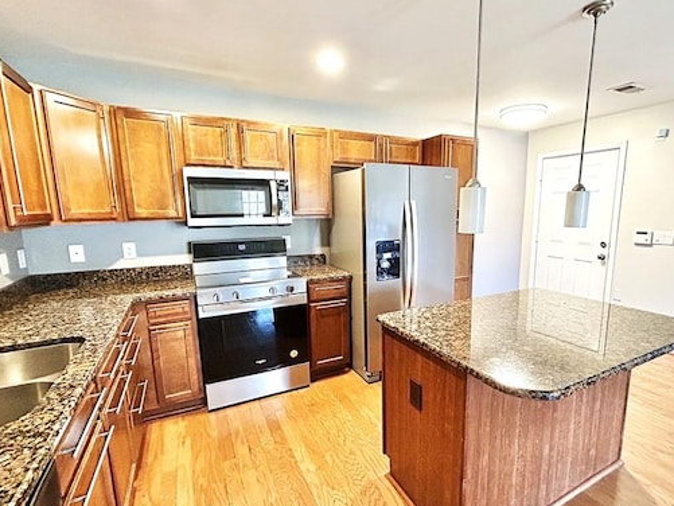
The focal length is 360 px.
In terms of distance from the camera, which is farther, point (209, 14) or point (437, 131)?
point (437, 131)

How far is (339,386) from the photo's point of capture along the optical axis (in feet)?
9.42

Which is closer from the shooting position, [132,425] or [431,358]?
[431,358]

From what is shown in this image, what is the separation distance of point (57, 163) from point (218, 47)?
3.81 feet

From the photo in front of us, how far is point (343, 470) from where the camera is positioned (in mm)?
1952

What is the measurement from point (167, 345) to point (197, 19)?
191cm

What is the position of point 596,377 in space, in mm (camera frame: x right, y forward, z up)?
(834, 1043, -400)

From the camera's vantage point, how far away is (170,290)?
254 cm

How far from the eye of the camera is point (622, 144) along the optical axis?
3.38 metres

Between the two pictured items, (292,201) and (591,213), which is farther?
(591,213)

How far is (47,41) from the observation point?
2.29m

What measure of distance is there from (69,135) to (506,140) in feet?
13.8

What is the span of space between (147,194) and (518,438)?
106 inches

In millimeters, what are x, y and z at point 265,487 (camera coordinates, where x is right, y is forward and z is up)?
(-363, 1871, -1238)

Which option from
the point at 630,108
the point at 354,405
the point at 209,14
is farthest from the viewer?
the point at 630,108

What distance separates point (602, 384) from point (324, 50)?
2.43 m

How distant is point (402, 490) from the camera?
1748 mm

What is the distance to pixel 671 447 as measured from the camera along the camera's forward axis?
1.89m

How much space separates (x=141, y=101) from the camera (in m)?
2.84

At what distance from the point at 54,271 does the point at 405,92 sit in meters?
2.96

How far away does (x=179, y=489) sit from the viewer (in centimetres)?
191

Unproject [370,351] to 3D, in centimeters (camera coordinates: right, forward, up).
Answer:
(29, 290, -83)

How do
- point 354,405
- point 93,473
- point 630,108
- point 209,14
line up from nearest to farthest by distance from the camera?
point 93,473, point 209,14, point 354,405, point 630,108
